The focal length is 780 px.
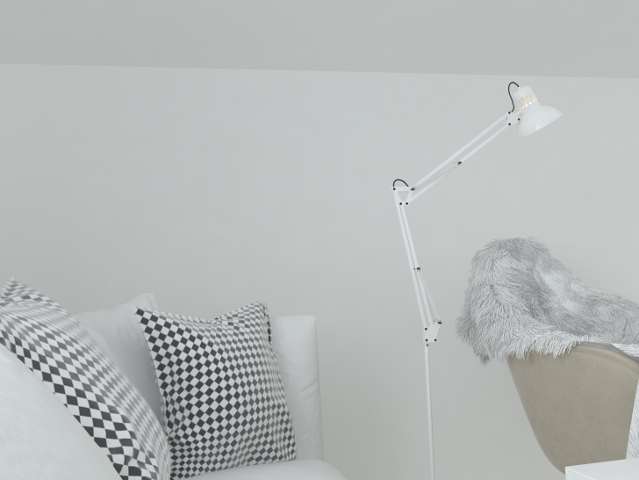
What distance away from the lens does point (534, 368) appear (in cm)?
201

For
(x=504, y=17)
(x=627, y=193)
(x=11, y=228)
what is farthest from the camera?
(x=627, y=193)

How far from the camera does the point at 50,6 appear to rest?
2.47m

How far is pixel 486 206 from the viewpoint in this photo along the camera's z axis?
2.99 m

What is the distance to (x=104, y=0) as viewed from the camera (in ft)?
8.14

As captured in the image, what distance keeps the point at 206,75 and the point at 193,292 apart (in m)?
0.77

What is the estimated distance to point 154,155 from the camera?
272 cm

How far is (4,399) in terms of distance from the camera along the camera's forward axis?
2.44 ft

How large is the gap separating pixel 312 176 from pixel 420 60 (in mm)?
599

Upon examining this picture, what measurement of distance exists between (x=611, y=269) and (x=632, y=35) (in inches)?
36.1

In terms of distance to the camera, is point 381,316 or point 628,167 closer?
point 381,316

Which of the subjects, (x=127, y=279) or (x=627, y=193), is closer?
(x=127, y=279)

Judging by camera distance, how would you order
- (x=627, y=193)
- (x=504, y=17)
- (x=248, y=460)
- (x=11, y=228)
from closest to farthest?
(x=248, y=460) < (x=11, y=228) < (x=504, y=17) < (x=627, y=193)

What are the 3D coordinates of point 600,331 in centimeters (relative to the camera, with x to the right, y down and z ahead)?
(88, 29, 240)

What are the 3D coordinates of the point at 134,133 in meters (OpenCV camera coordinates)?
(-0.64, -0.37, 2.71)

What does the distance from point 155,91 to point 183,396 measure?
1.35 meters

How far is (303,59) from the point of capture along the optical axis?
9.22 ft

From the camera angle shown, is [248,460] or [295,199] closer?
[248,460]

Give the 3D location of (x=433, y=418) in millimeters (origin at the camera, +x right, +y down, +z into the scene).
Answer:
(426, 666, 2900)

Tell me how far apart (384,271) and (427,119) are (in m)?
0.61

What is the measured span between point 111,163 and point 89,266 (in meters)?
0.36

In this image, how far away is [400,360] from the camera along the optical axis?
2884 mm

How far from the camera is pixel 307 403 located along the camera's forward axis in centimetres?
207
